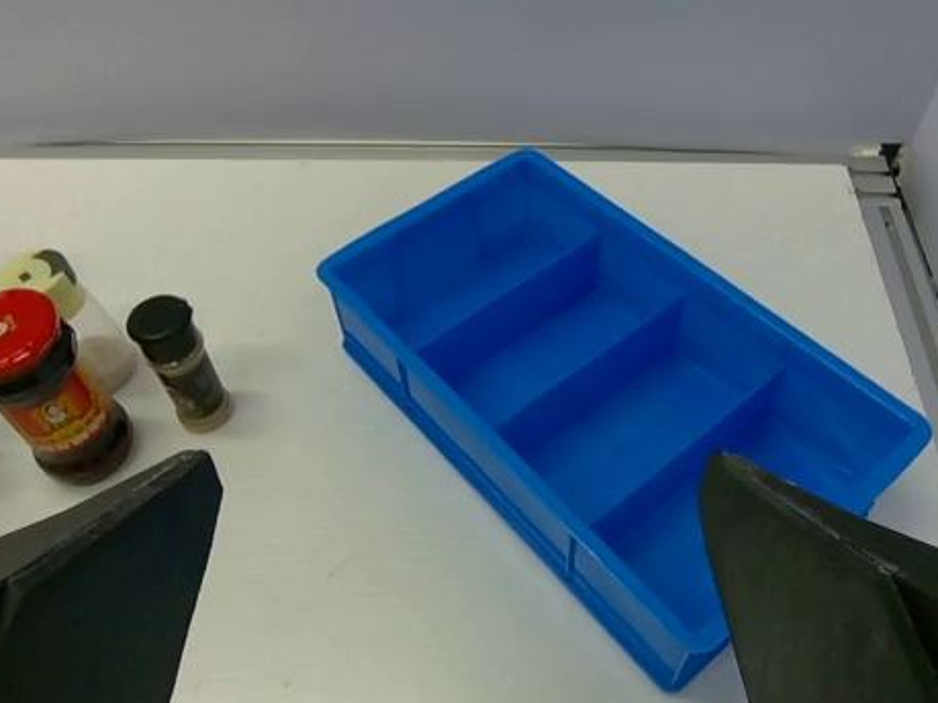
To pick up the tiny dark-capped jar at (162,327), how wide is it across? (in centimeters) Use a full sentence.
Side to side, the width of the tiny dark-capped jar at (162,327) is about 3.3 cm.
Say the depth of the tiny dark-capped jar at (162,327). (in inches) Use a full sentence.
In this image, the depth of the tiny dark-capped jar at (162,327) is roughly 19.6 in.
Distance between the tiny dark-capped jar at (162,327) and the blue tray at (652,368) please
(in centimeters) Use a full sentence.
A string stretched from the tiny dark-capped jar at (162,327) to the blue tray at (652,368) would measure 33.2 cm.
